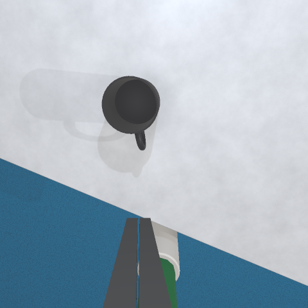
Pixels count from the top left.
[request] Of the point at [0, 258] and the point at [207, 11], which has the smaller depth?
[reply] the point at [207, 11]
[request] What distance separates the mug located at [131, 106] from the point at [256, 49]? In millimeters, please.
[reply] 237 mm
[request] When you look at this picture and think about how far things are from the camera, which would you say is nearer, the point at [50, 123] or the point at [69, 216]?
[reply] the point at [50, 123]
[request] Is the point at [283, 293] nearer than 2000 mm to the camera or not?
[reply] yes
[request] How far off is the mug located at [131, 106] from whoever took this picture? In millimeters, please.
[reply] 466 mm
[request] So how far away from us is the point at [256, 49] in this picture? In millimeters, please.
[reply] 435 mm
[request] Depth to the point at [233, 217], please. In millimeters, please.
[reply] 517 mm
